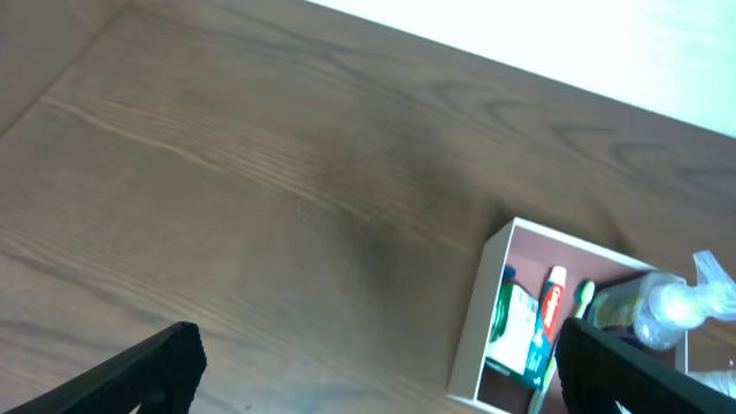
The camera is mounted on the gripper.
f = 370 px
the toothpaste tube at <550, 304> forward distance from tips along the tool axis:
11in
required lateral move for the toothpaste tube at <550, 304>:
right
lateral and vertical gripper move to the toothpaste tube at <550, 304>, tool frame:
8in right, 9in down
